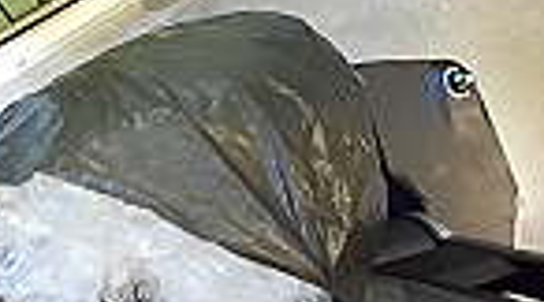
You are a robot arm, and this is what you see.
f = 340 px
- If I'm looking through this camera, how far away is the spot at pixel [523, 72] in mm? Tell me briefly.
- Somewhere near 1015 millimetres.
- Camera-to-spot at pixel [426, 247] range in mm? Tell me briefly.
- Roughly 366 millimetres from the viewpoint.
- Depth estimate for the spot at pixel [307, 5], please. Measure in mm. Tell me briefly.
- The spot at pixel [307, 5] sits about 883 millimetres away.
- The spot at pixel [109, 16] is how far from the camera in mm? Tell me briefly.
- The spot at pixel [109, 16] sits about 723 millimetres away.
